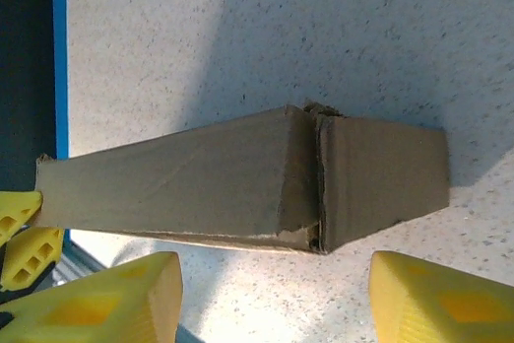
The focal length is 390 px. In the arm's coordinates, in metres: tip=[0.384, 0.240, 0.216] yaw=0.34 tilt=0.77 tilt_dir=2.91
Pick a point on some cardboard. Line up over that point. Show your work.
Cardboard: pixel (289, 177)
Spot straight below the gripper: (473, 162)
Error right in the image ≈ -0.021 m
Error up in the image ≈ 0.015 m (measured parallel to the ground, though from here the point appears below the landing spot)
Image right, in the arm's axes = (cos(yaw), sin(yaw)) = (cos(0.34), sin(0.34)) = (0.943, 0.333)
Image up, in the arm's axes = (-sin(yaw), cos(yaw)) = (-0.333, 0.943)
Move = error right × image right + error up × image up = -0.021 × (0.943, 0.333) + 0.015 × (-0.333, 0.943) = (-0.025, 0.007) m
Target = tip + move = (0.384, 0.240) + (-0.025, 0.007) = (0.359, 0.247) m
Length of the move = √((-0.025)² + 0.007²) = 0.026 m
Already lined up (within 0.02 m)? 0.026 ≥ 0.02, so no
